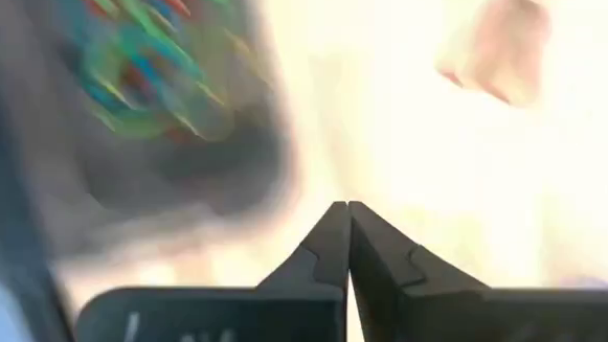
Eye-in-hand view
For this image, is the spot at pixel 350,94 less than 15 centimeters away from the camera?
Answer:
No
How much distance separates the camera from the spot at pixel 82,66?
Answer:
20.0 centimeters
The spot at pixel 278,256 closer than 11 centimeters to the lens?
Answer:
No
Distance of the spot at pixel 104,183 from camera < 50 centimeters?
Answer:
Yes
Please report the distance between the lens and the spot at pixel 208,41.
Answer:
20.6 centimeters
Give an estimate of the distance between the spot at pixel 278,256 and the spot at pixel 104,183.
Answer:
12.1 centimeters
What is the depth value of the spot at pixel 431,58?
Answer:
22.3 centimeters
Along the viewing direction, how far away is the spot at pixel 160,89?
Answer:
20.7 centimeters
